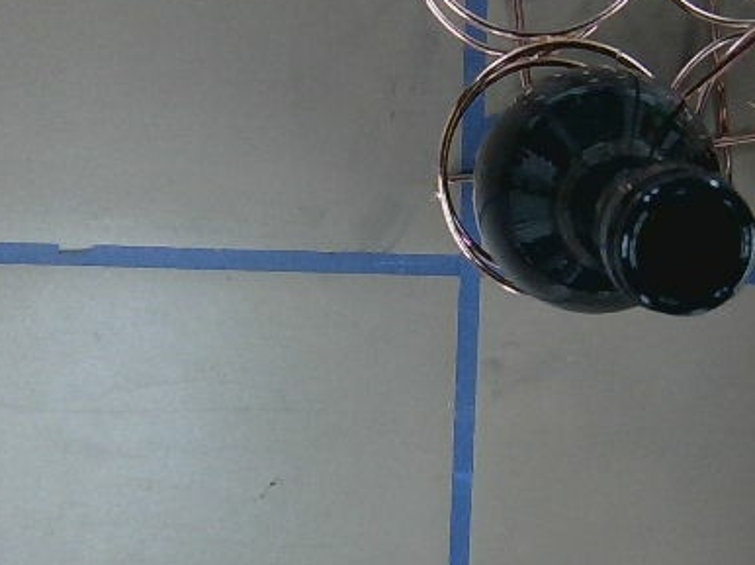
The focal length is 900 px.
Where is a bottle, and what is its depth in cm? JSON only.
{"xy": [605, 204], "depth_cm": 19.1}
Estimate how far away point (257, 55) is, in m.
0.403
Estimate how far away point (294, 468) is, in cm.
43.9
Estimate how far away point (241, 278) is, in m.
0.421
